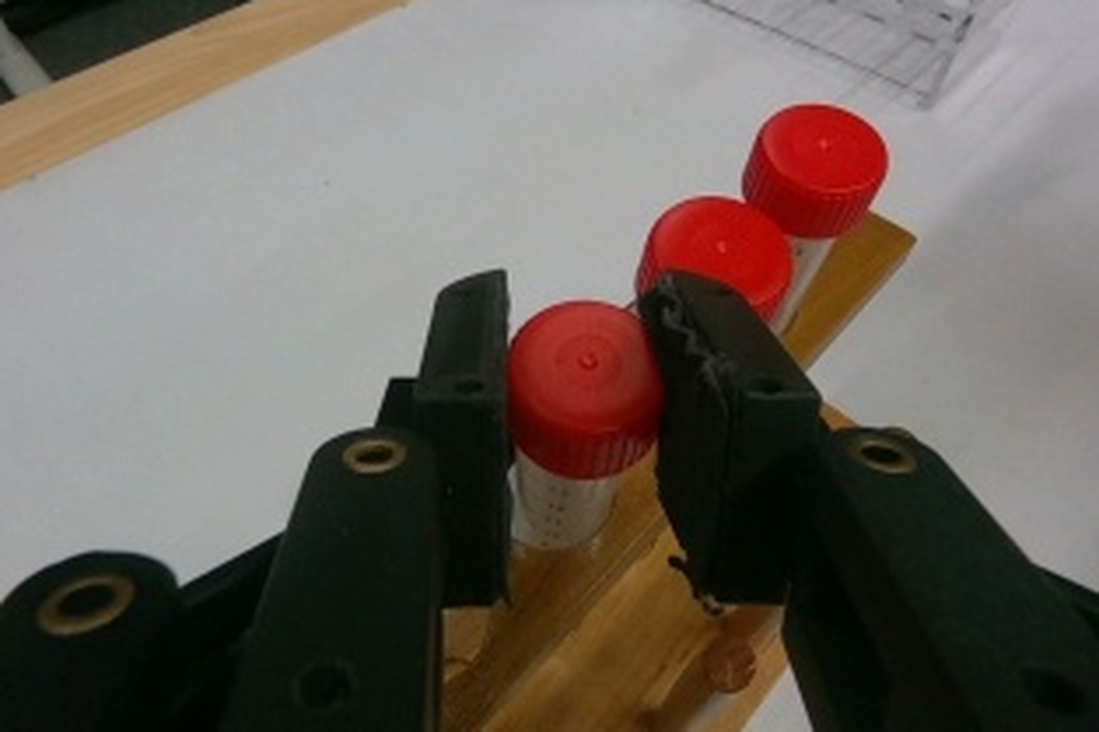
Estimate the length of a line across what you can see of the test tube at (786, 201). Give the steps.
Physical size ≈ 1.8 cm
Endpoints: (746, 174), (839, 237)
Apparent size = √((839 - 746)² + (237 - 174)²) = 112 px
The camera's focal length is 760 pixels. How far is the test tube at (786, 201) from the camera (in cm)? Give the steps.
Depth = focal length · physical size / apparent size = 760 · 1.8 / 112 = 12.2 cm
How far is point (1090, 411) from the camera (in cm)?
24.2
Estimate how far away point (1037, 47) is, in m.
0.376
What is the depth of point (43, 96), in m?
0.388
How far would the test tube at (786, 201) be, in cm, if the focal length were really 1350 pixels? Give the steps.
Depth = focal length · physical size / apparent size = 1350 · 1.8 / 112 = 21.7 cm
